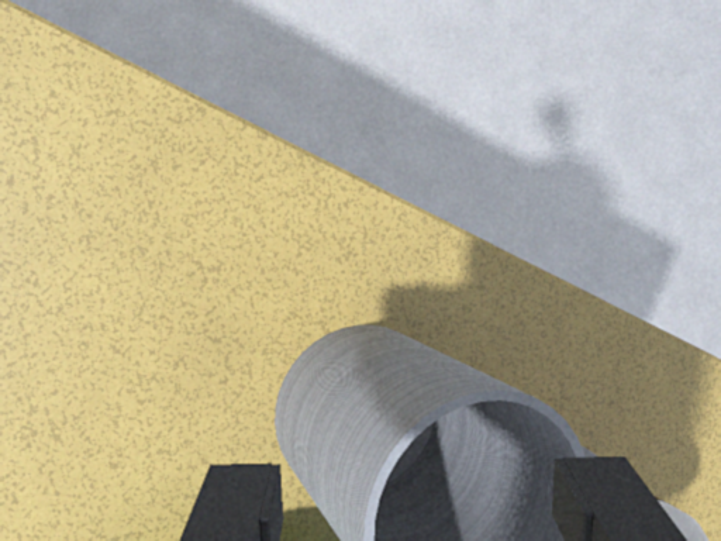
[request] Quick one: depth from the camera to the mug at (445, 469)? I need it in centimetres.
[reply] 29.5 centimetres
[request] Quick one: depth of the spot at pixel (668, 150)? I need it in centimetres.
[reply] 141.3 centimetres
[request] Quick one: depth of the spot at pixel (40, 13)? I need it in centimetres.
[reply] 100.5 centimetres
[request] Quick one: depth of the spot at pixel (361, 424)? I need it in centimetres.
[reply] 21.9 centimetres
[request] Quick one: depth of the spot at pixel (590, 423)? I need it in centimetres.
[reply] 35.2 centimetres
